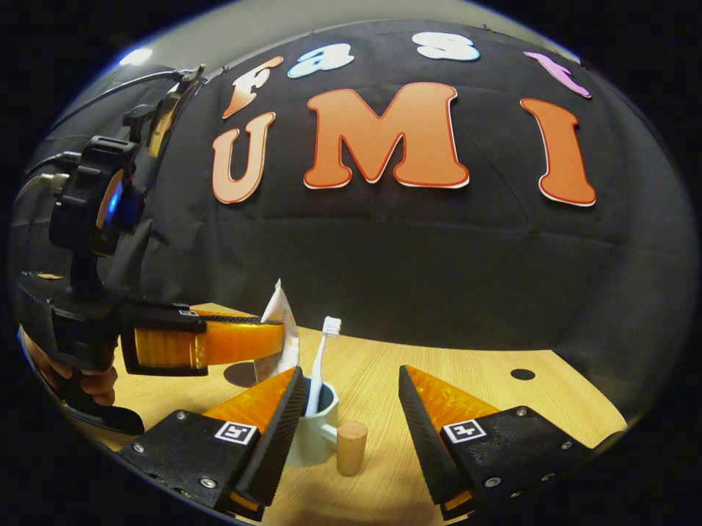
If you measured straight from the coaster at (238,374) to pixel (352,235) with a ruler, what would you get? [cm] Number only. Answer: 37.4
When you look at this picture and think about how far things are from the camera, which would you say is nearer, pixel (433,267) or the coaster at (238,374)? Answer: coaster at (238,374)
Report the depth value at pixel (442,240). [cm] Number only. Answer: 43.2
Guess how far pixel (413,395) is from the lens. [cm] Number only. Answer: 10.2
